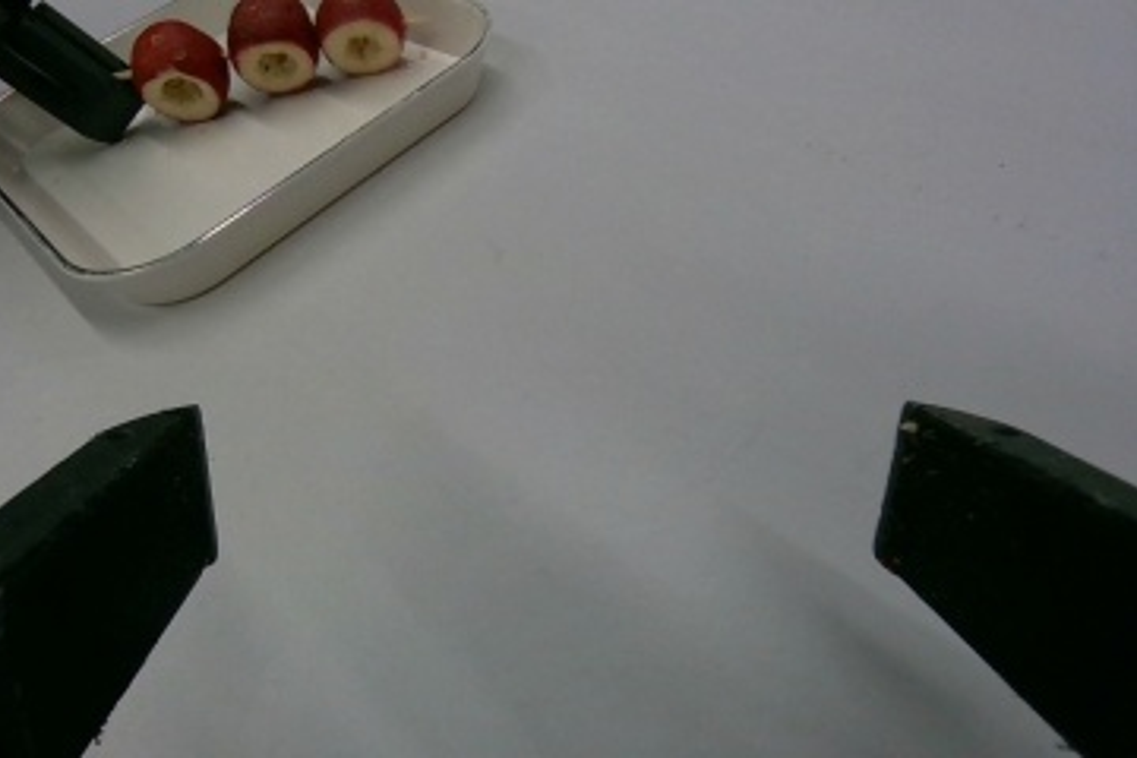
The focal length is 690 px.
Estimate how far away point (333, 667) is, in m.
0.12
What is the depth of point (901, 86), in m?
0.19
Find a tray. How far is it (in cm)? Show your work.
Location: (143, 213)
Opposite edges: (6, 217), (455, 112)
Apparent size = sqrt((455 - 6)**2 + (217 - 112)**2) = 461 px
Physical size ~ 13.6 cm
Distance from the camera = focal length * physical size / apparent size = 690 * 13.6 / 461 = 20.4 cm
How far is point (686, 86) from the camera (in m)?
0.20
